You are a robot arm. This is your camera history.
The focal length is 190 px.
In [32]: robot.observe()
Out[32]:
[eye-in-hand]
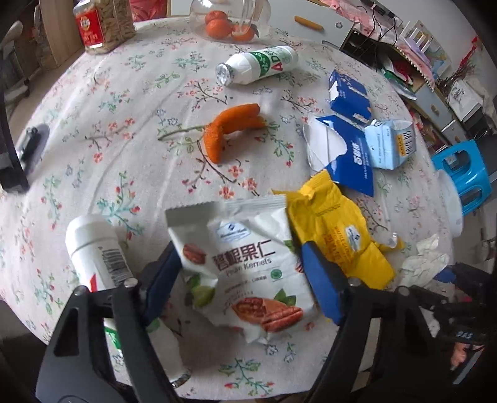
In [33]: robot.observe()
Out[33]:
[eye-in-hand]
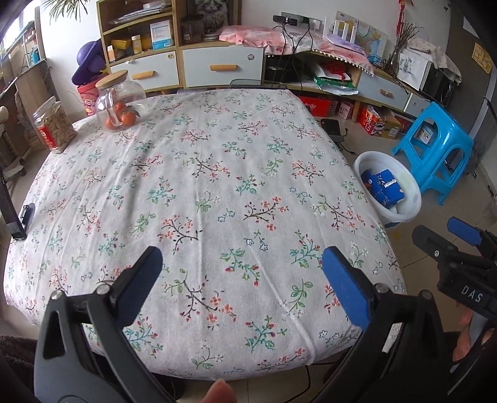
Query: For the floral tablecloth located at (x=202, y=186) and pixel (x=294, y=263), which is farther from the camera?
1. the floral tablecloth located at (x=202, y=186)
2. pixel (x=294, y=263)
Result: 1
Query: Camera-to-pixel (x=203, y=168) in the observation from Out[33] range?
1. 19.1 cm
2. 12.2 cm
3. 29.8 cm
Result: 3
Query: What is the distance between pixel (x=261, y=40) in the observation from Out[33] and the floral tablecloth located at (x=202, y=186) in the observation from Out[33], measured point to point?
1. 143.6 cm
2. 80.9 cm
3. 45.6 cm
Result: 2
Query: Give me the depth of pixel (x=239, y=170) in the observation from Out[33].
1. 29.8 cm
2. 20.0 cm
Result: 1
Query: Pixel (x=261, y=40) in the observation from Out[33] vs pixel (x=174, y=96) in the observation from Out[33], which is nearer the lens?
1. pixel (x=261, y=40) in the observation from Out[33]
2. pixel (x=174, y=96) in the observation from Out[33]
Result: 2
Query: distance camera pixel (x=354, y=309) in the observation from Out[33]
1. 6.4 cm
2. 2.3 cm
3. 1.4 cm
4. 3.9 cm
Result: 1
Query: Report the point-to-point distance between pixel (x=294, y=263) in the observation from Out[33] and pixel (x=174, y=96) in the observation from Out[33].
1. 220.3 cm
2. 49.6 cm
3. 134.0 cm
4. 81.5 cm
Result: 2
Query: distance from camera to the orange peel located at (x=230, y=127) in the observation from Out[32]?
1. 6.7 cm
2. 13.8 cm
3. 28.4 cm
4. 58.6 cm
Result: 2
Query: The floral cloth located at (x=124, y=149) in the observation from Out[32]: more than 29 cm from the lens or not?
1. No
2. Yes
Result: 1
